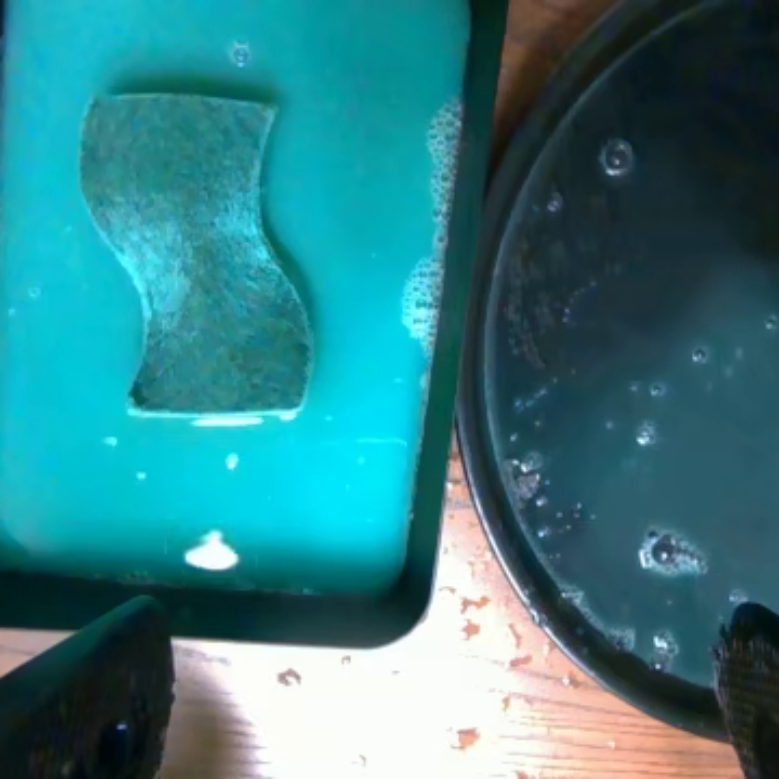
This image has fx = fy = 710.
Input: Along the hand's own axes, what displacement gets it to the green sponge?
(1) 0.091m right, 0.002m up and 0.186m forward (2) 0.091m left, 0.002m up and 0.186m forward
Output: 2
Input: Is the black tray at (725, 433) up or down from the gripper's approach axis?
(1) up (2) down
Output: 2
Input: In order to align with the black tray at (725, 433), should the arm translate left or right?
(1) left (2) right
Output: 2
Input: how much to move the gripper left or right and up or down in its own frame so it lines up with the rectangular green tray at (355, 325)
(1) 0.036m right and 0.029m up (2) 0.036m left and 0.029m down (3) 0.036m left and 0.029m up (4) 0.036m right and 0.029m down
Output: 2
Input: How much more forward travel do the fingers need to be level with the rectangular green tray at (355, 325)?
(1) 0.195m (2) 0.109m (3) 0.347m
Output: 1
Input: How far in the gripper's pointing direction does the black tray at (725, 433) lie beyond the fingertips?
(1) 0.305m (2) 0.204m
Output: 2
